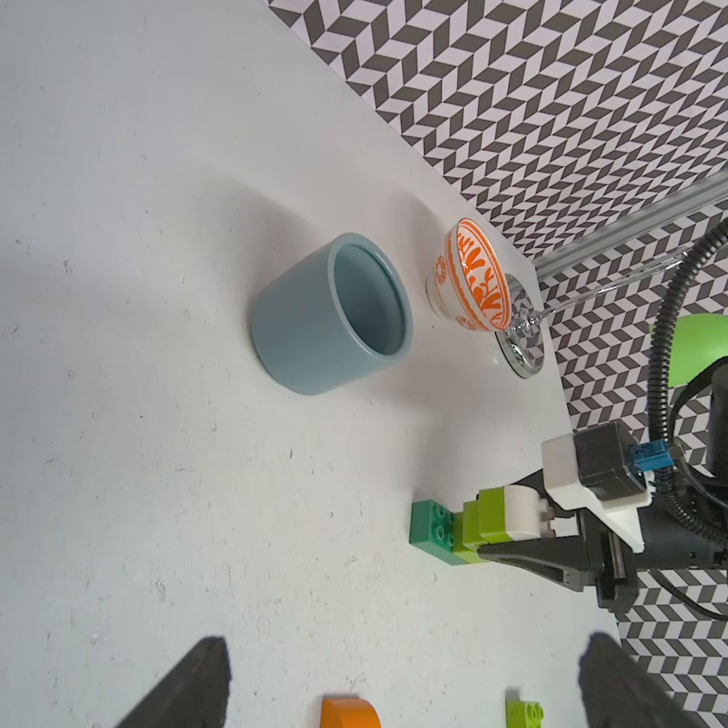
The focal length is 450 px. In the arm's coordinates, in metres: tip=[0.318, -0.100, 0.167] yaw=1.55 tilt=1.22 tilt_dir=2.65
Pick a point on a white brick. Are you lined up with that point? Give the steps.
White brick: at (525, 515)
Going straight down, the gripper lands at: (85, 656)
Error right in the picture ≈ 0.230 m
Error up in the picture ≈ 0.087 m
Picture right, in the arm's axes = (cos(yaw), sin(yaw)) = (cos(1.55), sin(1.55)) = (0.021, 1.000)
Picture up, in the arm's axes = (-sin(yaw), cos(yaw)) = (-1.000, 0.021)
Move = error right × picture right + error up × picture up = 0.230 × (0.021, 1.000) + 0.087 × (-1.000, 0.021) = (-0.082, 0.232) m
Target = tip + move = (0.318, -0.100) + (-0.082, 0.232) = (0.236, 0.132) m
Distance to move = √((-0.082)² + 0.232²) = 0.246 m
Lined up (within 0.02 m)? 0.246 ≥ 0.02, so no
